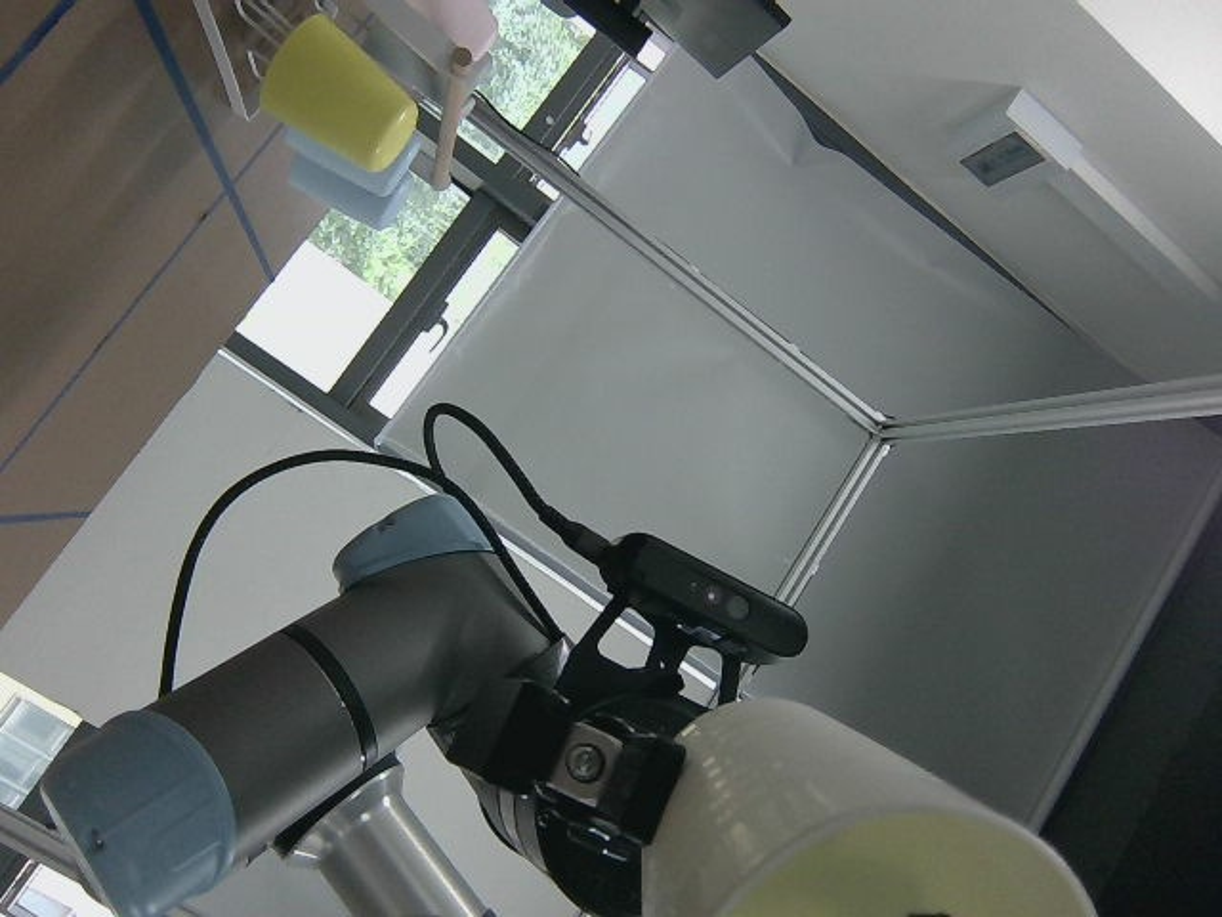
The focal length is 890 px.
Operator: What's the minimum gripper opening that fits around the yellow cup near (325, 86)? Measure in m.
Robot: 0.064 meters
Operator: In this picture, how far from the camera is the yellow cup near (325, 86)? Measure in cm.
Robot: 57.3 centimeters
